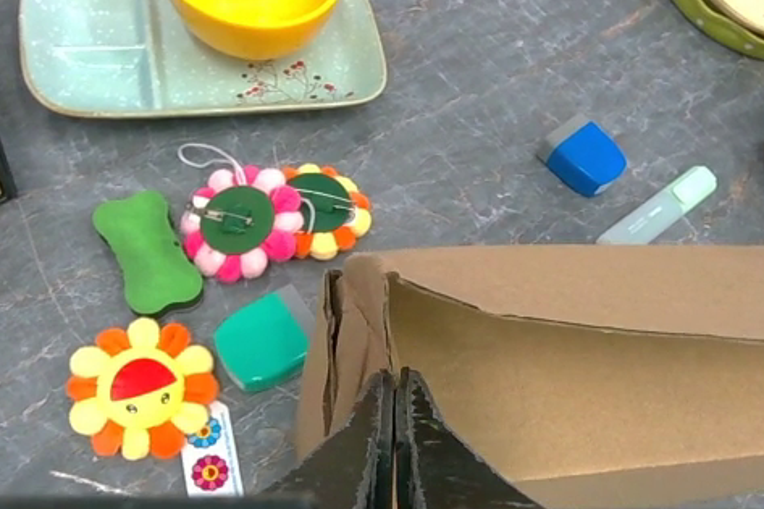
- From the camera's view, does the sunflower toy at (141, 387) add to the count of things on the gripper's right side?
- No.
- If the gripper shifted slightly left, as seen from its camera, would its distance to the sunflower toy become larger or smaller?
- Smaller.
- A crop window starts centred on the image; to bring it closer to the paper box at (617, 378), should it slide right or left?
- Right.
